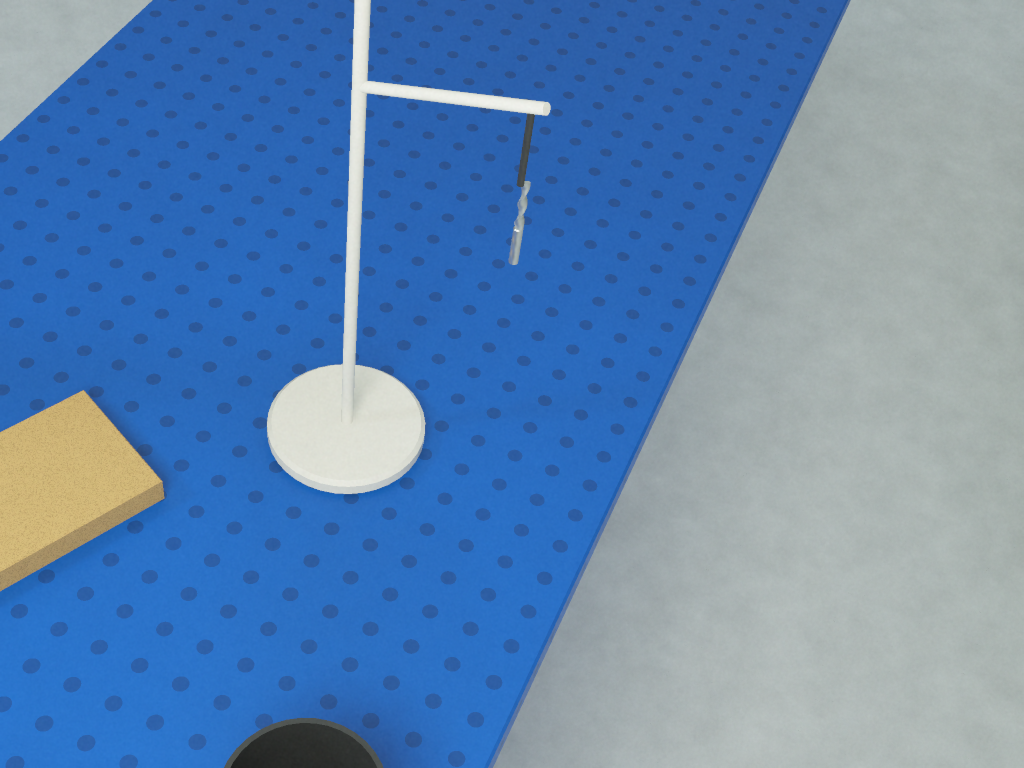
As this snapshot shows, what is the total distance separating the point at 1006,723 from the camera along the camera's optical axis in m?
1.616

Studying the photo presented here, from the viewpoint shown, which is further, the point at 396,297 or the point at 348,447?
the point at 396,297

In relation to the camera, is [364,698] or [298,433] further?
[298,433]

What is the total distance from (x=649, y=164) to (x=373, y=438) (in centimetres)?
38.9

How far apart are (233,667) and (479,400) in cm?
26.7

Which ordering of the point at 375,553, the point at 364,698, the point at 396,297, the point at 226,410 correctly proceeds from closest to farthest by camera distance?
the point at 364,698, the point at 375,553, the point at 226,410, the point at 396,297

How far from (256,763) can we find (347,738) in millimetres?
52

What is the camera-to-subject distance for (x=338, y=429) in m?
0.973

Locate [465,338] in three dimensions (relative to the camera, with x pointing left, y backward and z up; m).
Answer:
(0.034, -1.060, 0.034)

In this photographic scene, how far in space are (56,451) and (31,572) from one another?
83 mm

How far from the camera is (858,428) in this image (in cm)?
187.9

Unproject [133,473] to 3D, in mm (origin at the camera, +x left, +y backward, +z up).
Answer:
(243, -924, -58)

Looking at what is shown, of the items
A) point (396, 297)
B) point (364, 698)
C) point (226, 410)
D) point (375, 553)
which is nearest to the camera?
point (364, 698)

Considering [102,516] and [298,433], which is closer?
[102,516]

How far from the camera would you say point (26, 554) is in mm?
876

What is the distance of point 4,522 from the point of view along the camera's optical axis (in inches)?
35.00

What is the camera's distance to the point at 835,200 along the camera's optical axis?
2173 mm

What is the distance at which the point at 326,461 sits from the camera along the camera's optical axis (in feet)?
3.133

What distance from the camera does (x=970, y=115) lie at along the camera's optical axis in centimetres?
235.0

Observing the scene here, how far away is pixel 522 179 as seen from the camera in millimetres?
735

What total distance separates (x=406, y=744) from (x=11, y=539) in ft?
0.899

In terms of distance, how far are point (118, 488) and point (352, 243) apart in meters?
0.227

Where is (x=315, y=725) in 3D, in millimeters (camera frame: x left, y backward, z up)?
(102, -744, -177)
